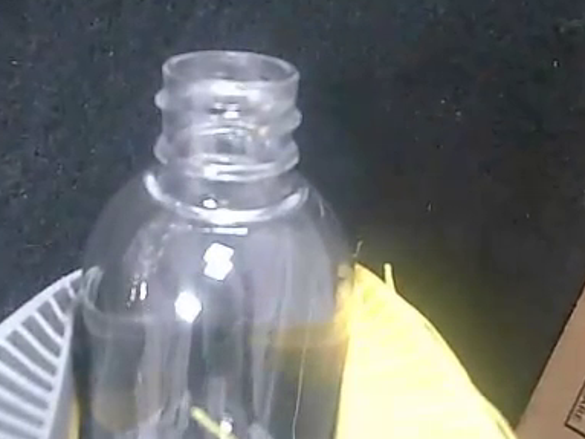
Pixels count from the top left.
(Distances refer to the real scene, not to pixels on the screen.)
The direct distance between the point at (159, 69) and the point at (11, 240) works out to 2.1 inches.
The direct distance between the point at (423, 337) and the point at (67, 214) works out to 3.5 inches.
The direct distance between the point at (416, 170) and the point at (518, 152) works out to 1.1 inches.
